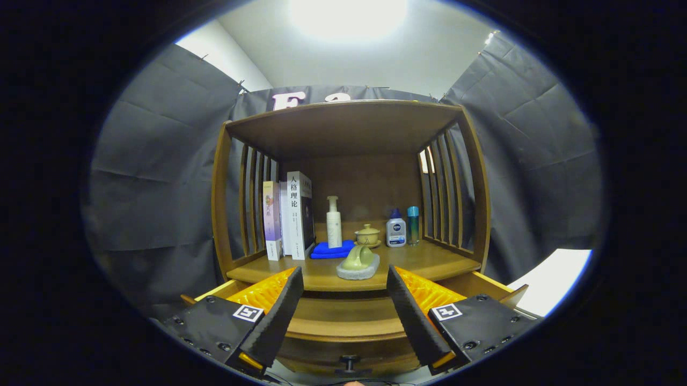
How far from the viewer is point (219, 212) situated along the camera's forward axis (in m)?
0.28

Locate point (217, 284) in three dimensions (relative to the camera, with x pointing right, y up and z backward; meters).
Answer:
(-0.684, -0.507, -0.621)

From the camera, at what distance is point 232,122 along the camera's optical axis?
1.004ft

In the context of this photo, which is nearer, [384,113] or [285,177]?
[384,113]

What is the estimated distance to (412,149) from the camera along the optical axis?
572 millimetres

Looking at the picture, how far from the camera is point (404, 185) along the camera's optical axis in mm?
618

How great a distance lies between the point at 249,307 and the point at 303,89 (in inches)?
70.32

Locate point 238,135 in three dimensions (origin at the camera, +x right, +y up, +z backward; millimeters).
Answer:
(-278, 188, -358)

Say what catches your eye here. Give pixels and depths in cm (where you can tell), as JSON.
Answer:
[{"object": "open wooden drawer", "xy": [344, 321]}, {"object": "blue cloth", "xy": [327, 252], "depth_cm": 44.0}, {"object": "countertop", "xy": [429, 260], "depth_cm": 35.3}]

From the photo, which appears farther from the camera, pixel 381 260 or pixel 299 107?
pixel 381 260

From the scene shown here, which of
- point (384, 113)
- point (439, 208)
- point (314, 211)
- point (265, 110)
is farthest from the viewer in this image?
point (265, 110)

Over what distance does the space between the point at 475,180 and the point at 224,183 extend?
0.52 metres

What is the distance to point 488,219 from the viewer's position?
252mm

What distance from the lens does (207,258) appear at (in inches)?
24.40

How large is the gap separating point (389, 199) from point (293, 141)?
15.40 inches

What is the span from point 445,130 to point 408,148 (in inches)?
7.09

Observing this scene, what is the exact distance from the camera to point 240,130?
0.33m

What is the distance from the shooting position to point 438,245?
0.46 metres
